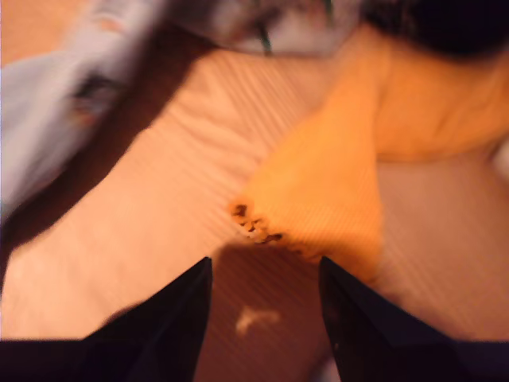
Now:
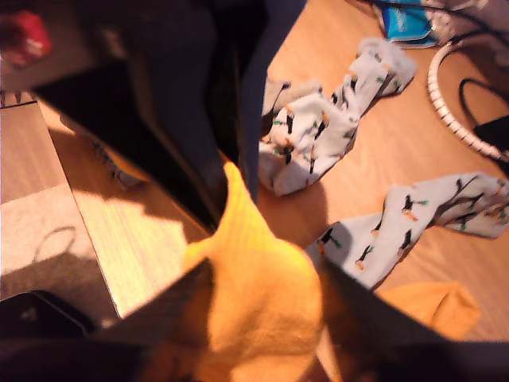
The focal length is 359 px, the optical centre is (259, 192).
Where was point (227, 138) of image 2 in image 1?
out of view
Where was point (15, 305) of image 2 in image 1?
out of view
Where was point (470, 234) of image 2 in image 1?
[280, 54]
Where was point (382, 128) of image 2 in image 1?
out of view
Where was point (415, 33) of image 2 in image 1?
out of view
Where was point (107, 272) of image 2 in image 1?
out of view
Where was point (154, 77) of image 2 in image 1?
moved
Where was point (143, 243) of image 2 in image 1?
out of view
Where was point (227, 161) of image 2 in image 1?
out of view
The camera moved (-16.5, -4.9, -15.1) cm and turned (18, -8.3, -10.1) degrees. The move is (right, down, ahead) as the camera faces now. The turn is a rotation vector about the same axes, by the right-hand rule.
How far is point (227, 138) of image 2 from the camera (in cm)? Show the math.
In image 1: out of view, so can't triangulate
Estimated depth ≈ 12.9 cm
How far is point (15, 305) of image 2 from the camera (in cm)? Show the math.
In image 1: out of view, so can't triangulate
Estimated depth ≈ 79.8 cm
